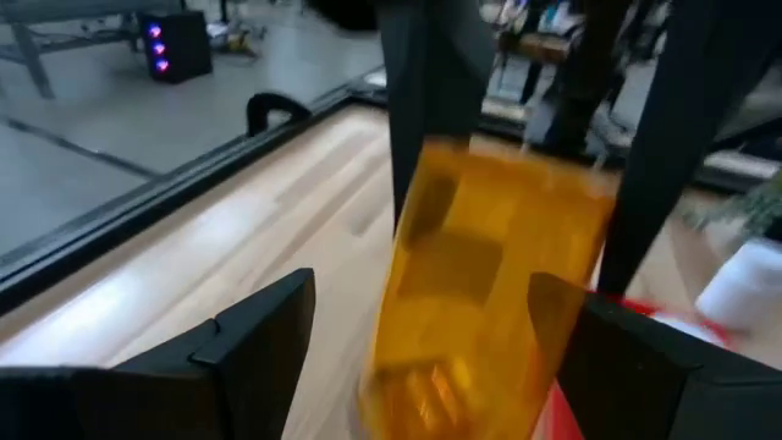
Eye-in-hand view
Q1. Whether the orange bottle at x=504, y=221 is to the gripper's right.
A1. Yes

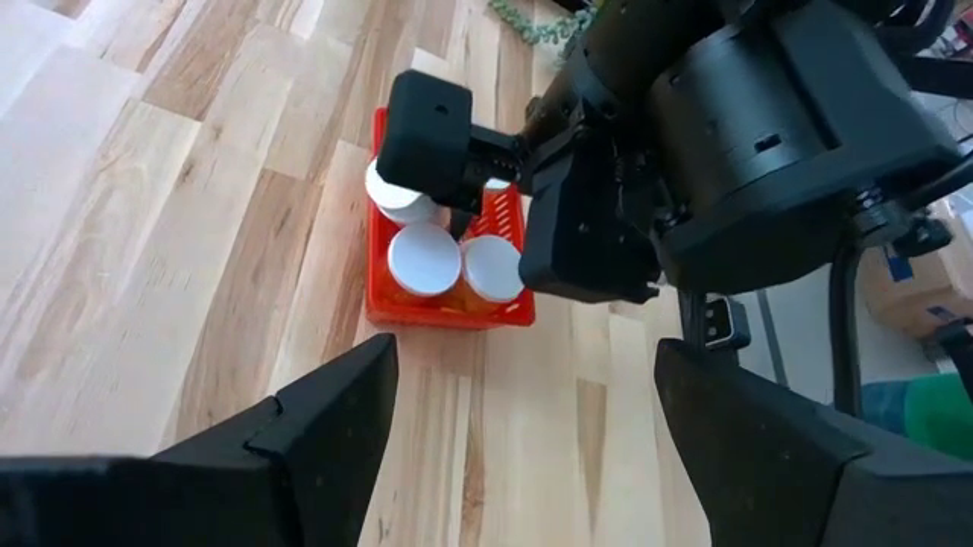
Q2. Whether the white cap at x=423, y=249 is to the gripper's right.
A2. No

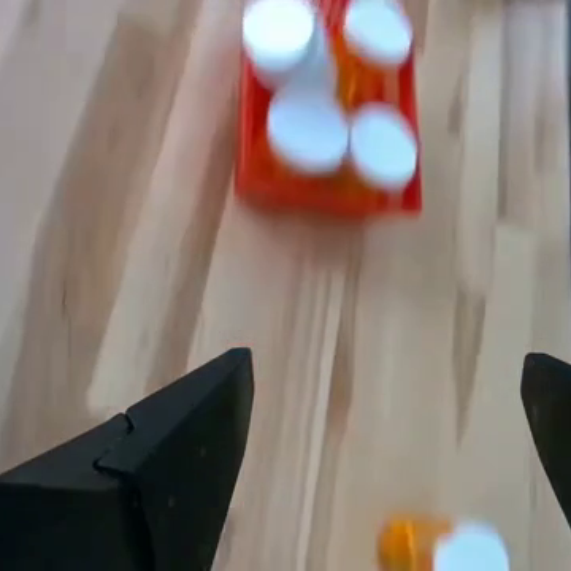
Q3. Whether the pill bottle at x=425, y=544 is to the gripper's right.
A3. Yes

